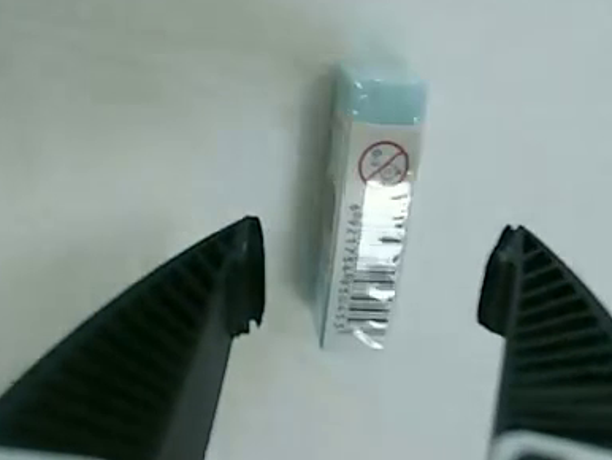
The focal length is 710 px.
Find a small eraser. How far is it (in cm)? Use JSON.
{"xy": [379, 111], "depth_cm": 16.0}
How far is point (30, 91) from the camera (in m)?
0.162
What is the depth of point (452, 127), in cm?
17.9
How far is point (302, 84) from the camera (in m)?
0.170
